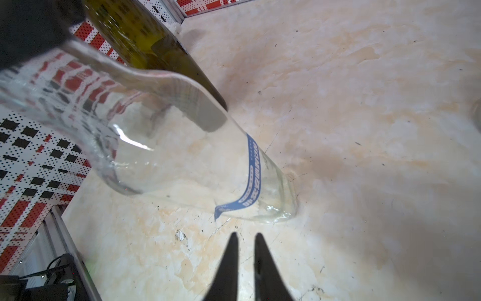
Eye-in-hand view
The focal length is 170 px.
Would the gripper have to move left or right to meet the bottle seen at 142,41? My answer: left.
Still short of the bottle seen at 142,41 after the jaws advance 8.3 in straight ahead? no
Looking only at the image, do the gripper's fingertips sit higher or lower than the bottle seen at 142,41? In the image, the gripper's fingertips appear lower than the bottle seen at 142,41.
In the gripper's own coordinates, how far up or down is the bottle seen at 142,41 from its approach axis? Shift 4.1 in up.
